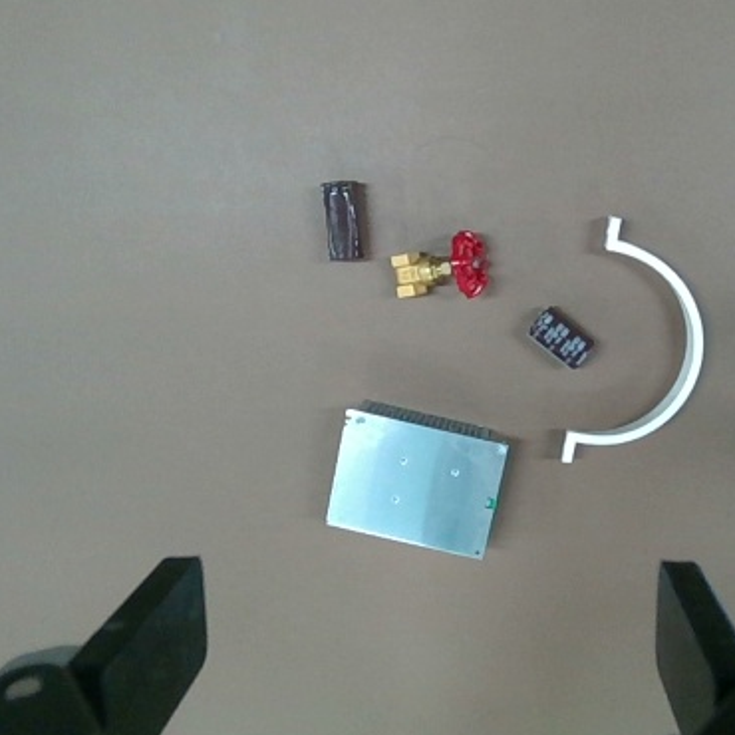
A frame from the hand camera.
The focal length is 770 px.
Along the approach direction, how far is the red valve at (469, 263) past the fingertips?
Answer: That'd be 424 millimeters.
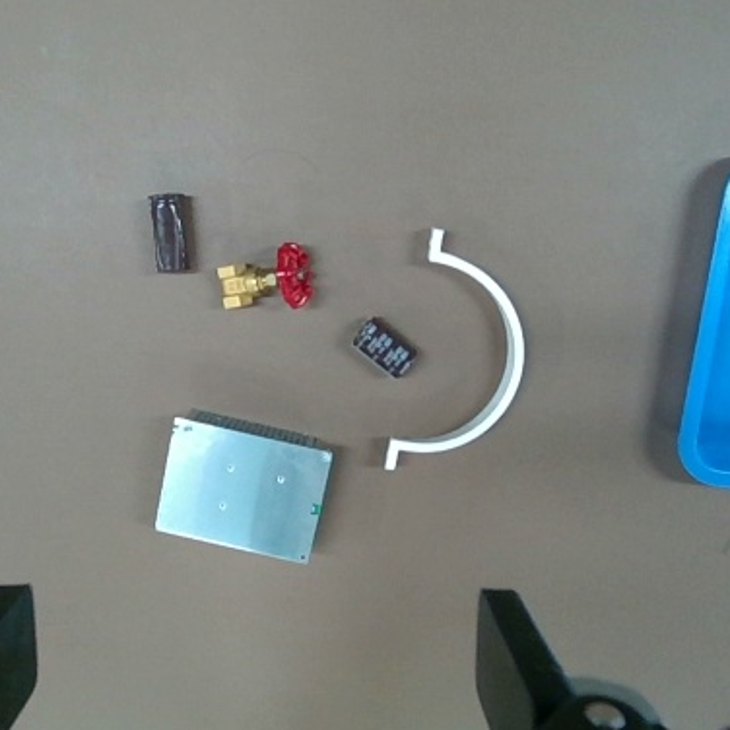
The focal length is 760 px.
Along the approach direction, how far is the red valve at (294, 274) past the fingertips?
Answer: That'd be 422 millimeters.
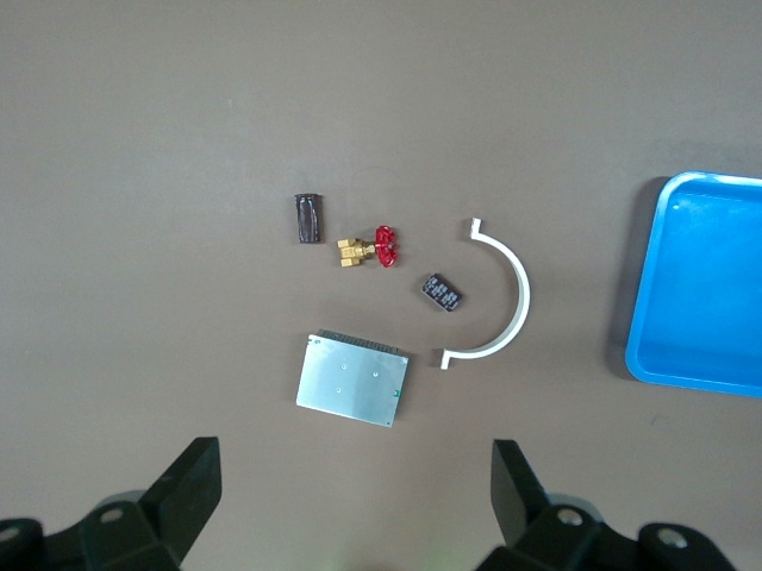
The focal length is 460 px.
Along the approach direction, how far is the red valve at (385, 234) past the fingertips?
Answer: That'd be 409 millimeters.
